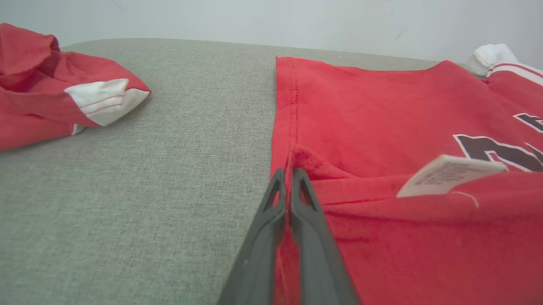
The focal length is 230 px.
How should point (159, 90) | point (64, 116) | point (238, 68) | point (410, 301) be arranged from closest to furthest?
point (410, 301)
point (64, 116)
point (159, 90)
point (238, 68)

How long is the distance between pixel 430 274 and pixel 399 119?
0.437ft

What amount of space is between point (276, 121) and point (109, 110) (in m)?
0.114

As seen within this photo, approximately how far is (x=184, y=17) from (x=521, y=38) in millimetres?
726

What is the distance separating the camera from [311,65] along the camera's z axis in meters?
0.263

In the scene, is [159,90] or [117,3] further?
[117,3]

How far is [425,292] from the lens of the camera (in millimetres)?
99

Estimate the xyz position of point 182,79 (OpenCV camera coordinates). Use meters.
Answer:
(-0.085, -0.070, 0.236)

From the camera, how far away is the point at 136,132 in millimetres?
176

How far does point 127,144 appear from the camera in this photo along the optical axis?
0.548 ft

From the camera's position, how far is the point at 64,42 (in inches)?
21.18

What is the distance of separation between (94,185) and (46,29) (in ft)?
2.000

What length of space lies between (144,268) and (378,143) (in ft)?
0.559

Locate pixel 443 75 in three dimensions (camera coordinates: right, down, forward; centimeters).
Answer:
(18.8, -8.4, 24.5)

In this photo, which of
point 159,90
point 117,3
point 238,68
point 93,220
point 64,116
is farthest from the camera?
point 117,3

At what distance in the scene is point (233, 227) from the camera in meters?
0.124

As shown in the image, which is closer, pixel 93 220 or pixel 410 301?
pixel 410 301

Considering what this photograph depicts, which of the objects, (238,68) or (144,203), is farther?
(238,68)

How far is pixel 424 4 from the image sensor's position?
0.457 m

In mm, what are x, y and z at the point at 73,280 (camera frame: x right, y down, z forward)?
(-94, 60, 106)

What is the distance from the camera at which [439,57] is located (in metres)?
0.509

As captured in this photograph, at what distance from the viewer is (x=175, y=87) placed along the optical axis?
224 millimetres

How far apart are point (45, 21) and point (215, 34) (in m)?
0.364
